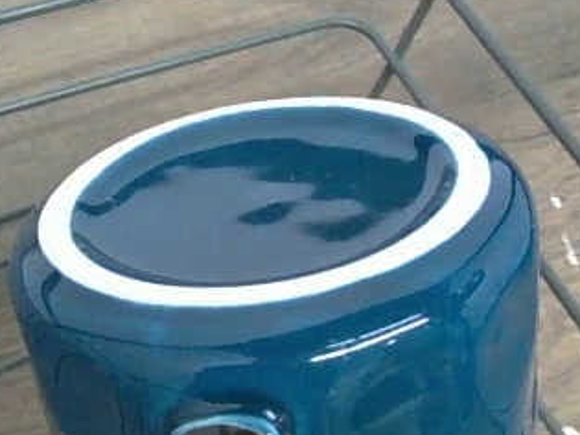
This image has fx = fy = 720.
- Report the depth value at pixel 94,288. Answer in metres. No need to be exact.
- It's roughly 0.09 metres from the lens.
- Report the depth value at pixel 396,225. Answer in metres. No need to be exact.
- It's roughly 0.10 metres from the lens.
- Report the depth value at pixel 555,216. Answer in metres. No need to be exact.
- It's roughly 0.28 metres from the lens.
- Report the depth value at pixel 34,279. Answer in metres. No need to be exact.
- It's roughly 0.10 metres from the lens.
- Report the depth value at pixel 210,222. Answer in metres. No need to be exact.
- It's roughly 0.11 metres from the lens.
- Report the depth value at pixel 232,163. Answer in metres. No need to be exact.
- It's roughly 0.13 metres from the lens.
